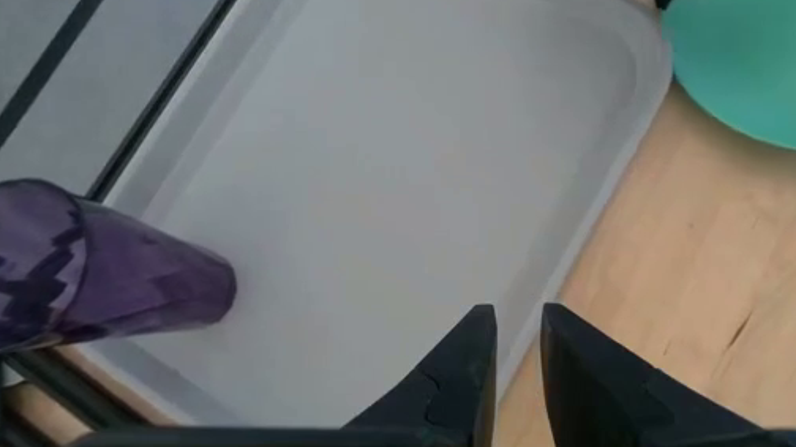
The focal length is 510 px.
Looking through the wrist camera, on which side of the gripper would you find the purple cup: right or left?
left
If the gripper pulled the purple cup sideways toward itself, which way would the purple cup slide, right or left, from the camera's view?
right
